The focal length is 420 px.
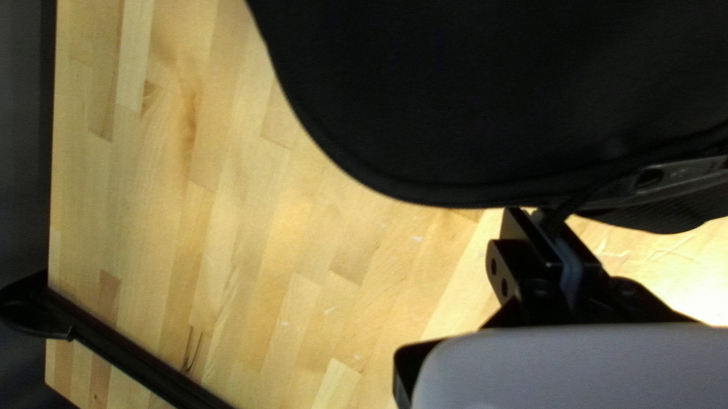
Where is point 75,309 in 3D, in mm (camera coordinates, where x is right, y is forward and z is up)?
(-314, 447, -114)

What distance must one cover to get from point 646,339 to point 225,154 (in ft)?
1.010

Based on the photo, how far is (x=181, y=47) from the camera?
32.0 centimetres

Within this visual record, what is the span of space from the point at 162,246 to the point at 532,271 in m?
0.350

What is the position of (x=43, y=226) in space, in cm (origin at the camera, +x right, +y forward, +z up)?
(-45.6, 58.7, -3.2)

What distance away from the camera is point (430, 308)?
30.2cm

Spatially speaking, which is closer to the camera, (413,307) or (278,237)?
(413,307)

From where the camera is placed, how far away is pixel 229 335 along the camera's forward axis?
1.255 feet

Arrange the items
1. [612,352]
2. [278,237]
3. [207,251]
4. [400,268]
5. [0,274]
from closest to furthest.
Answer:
[612,352]
[400,268]
[278,237]
[207,251]
[0,274]

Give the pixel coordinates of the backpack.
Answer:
(473, 90)

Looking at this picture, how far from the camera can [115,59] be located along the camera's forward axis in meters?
0.346

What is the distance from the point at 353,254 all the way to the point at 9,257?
0.535 metres

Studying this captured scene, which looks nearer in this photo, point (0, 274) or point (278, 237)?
point (278, 237)

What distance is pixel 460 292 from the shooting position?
0.291 metres

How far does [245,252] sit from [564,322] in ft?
0.951

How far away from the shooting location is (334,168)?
0.300 metres

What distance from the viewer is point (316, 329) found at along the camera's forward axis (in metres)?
0.345

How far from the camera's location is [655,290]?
0.247 metres
